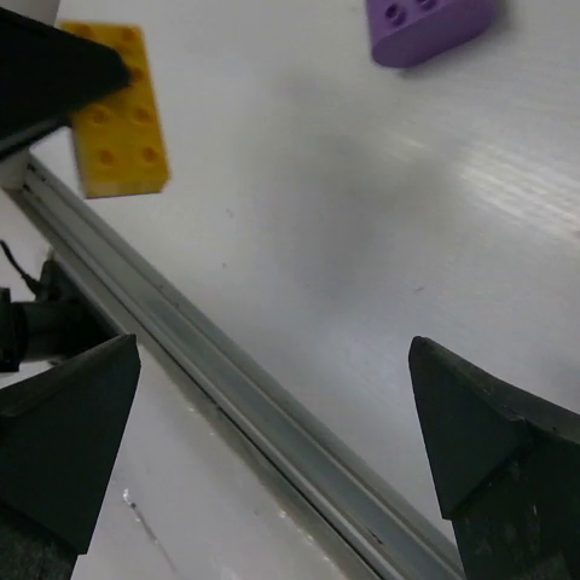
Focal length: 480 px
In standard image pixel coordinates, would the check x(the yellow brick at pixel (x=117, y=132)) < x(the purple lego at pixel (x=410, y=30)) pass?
yes

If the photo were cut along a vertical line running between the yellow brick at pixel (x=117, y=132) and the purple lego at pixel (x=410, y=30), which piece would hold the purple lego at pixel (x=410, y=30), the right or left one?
right

